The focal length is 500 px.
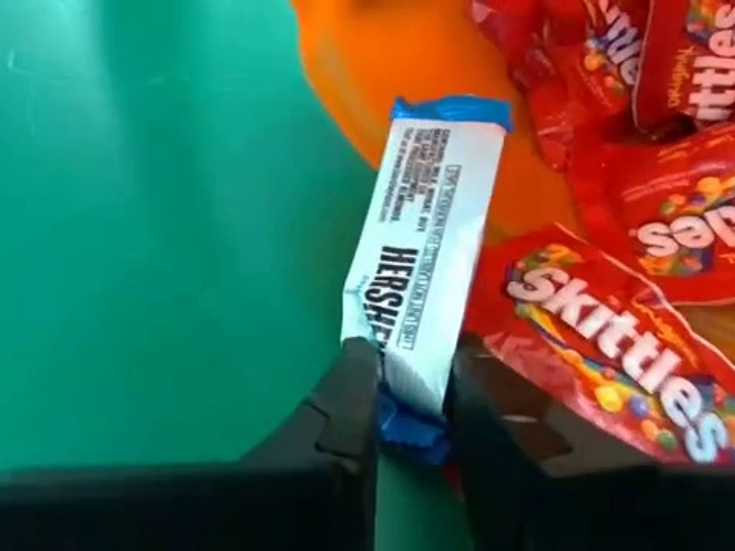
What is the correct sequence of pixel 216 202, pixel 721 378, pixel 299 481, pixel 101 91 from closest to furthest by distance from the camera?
pixel 299 481 < pixel 721 378 < pixel 216 202 < pixel 101 91

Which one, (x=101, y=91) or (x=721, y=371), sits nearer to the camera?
(x=721, y=371)

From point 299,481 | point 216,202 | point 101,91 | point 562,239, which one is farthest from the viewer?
point 101,91

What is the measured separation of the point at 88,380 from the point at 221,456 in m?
0.04

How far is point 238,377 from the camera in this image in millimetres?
114

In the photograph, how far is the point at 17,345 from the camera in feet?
0.37

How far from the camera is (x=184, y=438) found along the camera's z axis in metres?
0.10

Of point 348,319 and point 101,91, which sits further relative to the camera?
point 101,91

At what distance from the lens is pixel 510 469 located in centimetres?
6.8

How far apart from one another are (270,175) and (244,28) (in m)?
0.09

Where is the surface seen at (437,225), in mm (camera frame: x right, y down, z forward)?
(14, -10, 103)

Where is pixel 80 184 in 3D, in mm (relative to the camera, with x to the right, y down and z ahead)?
(-83, -26, 143)

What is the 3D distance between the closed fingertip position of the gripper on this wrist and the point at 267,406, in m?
0.03

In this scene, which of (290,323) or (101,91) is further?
(101,91)

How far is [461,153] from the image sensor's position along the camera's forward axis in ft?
0.35

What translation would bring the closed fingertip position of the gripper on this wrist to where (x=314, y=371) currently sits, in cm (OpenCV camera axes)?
(-2.3, 0.5, 0.7)

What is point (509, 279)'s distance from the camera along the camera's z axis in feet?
0.36

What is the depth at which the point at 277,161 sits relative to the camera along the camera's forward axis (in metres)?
0.16

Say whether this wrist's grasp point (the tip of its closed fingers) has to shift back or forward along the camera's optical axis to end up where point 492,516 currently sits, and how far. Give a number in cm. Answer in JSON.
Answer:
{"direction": "back", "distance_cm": 3.1}

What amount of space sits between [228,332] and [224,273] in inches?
0.72

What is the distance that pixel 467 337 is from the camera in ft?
0.32

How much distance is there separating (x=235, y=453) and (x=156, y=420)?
19 millimetres

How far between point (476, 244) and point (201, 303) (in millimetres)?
69

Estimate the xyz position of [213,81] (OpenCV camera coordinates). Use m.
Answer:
(-0.055, -0.070, 0.177)

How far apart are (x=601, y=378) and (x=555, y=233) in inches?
1.36

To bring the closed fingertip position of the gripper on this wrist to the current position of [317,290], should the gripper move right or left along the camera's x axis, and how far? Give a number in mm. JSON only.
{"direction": "left", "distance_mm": 23}

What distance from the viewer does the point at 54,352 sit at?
0.369ft
